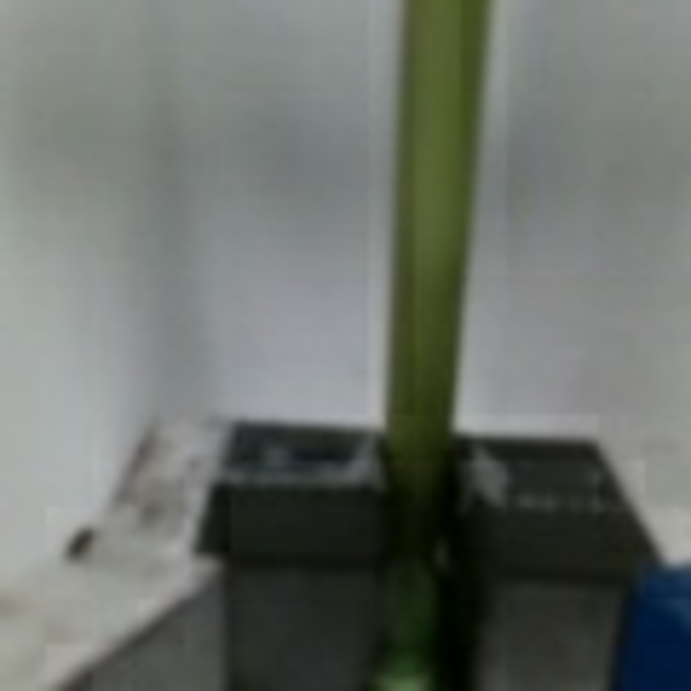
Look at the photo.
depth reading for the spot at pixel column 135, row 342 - 16 centimeters.
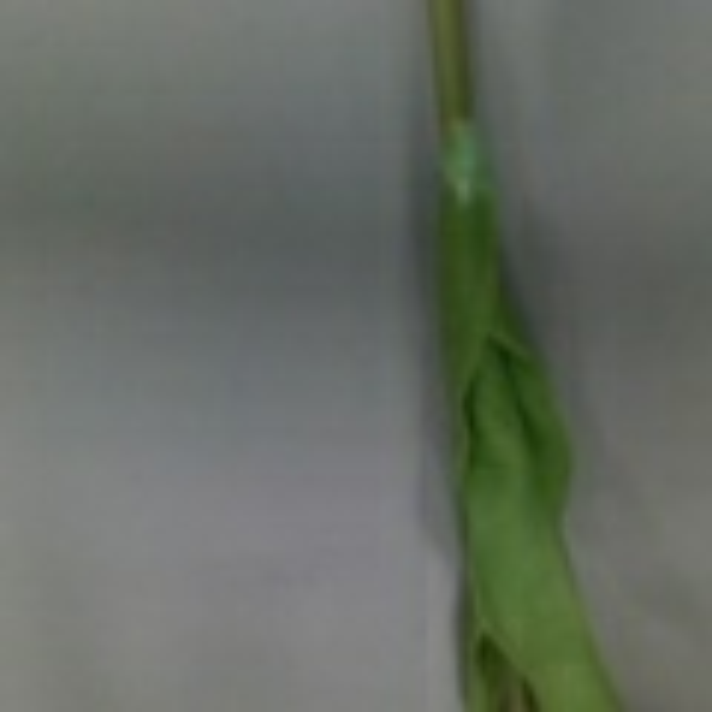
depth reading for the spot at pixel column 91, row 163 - 13 centimeters.
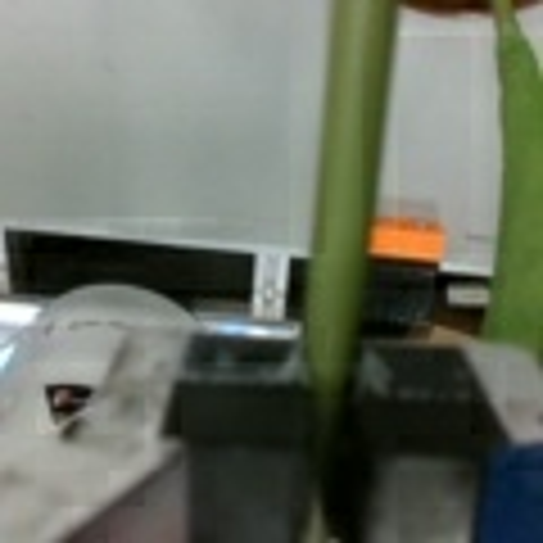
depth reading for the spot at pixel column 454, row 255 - 34 centimeters.
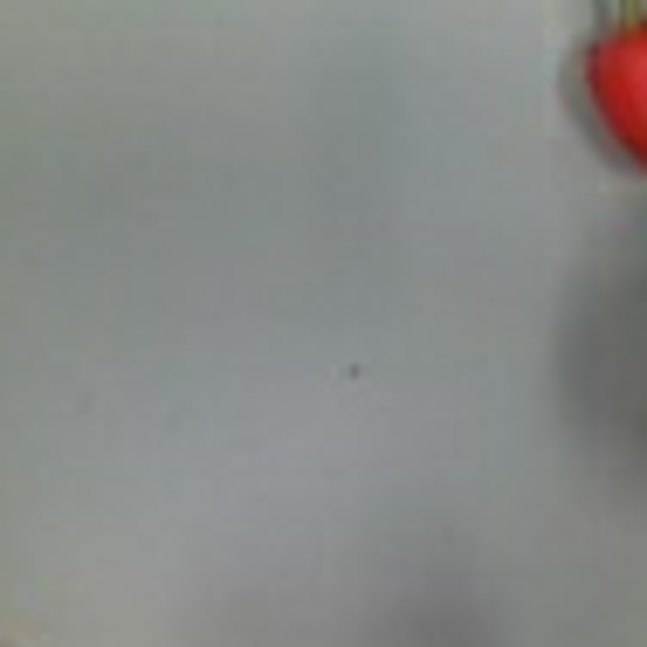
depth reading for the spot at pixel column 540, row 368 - 34 centimeters.
